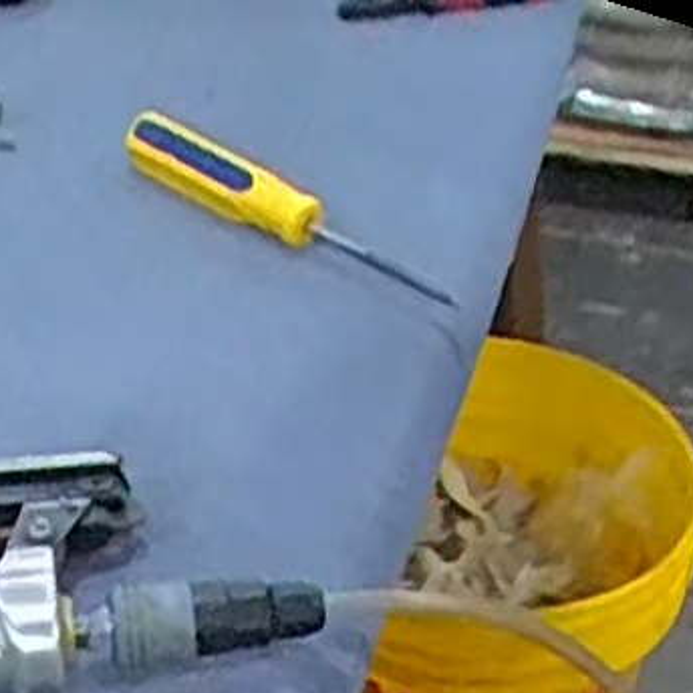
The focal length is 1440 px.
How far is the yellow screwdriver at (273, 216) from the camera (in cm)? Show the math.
Edge pixels: (127, 130), (455, 306)
Physical size across the view ≈ 17.9 cm
Apparent size = √((455 - 127)² + (306 - 130)²) = 372 px
Depth = focal length · physical size / apparent size = 1440 · 17.9 / 372 = 69.3 cm
